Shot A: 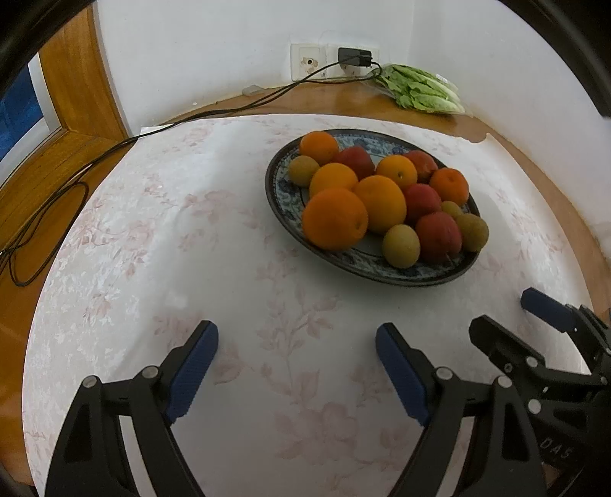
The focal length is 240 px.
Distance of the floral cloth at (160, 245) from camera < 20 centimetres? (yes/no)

yes

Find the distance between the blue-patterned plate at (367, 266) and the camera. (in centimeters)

approximately 13.0 centimetres

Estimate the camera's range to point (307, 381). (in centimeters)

approximately 10.6 centimetres

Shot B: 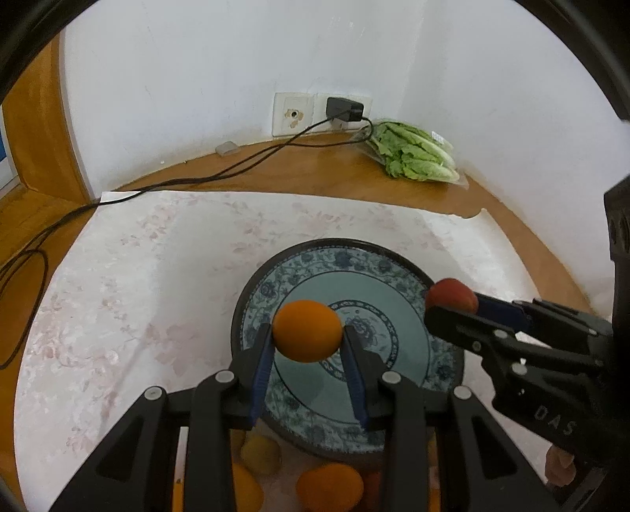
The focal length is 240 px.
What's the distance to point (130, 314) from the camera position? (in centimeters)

approximately 15.5 centimetres

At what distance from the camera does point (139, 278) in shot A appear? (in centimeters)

approximately 13.6 centimetres

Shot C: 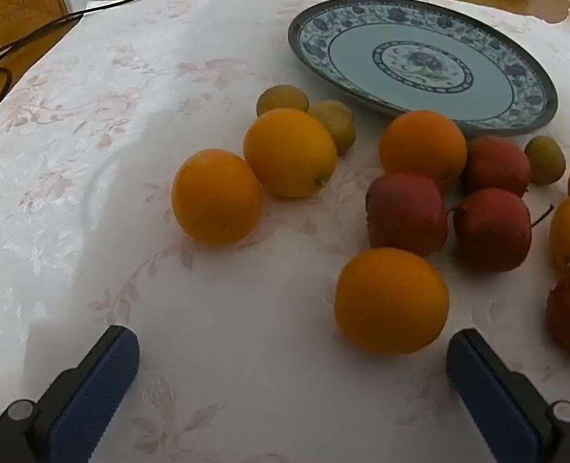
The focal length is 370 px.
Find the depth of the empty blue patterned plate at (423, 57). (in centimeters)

approximately 21.7 centimetres

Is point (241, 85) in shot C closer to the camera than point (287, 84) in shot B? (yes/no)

yes

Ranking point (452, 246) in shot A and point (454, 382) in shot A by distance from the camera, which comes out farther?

point (452, 246) in shot A

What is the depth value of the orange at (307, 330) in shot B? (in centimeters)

approximately 10.6 centimetres

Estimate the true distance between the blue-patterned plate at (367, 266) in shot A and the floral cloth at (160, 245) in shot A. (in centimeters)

approximately 14.2 centimetres

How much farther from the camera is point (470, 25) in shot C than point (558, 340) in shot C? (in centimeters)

approximately 12.8 centimetres

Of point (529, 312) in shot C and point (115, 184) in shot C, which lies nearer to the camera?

point (529, 312) in shot C

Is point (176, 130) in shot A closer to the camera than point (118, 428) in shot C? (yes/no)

no

